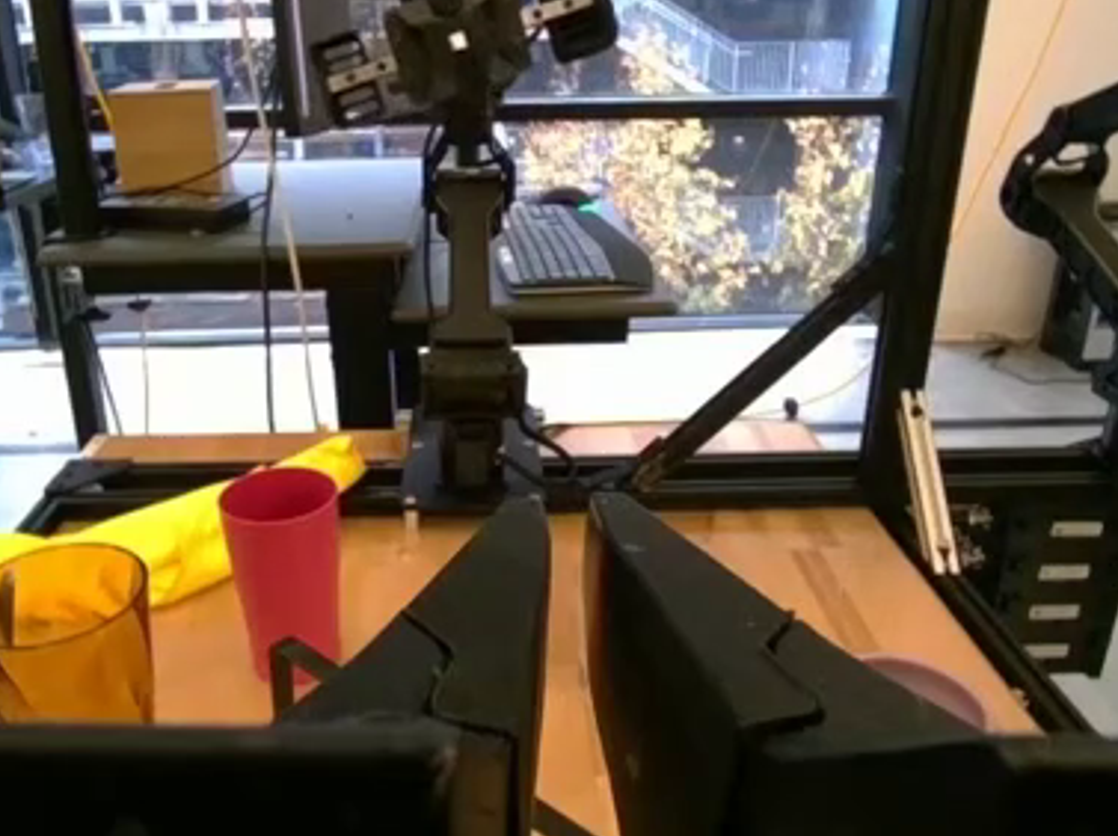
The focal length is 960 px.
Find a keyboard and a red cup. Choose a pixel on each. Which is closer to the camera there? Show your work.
Keyboard: pixel (561, 241), depth ≈ 142.3 cm
Red cup: pixel (283, 499), depth ≈ 64.8 cm
Compare the depths: 64.8 < 142.3
Answer: red cup
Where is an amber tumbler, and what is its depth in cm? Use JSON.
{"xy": [34, 668], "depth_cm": 45.4}
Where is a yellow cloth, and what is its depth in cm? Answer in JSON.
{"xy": [170, 529], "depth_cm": 76.2}
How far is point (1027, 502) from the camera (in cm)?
84.9
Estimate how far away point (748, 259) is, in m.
3.571
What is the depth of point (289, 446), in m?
0.985
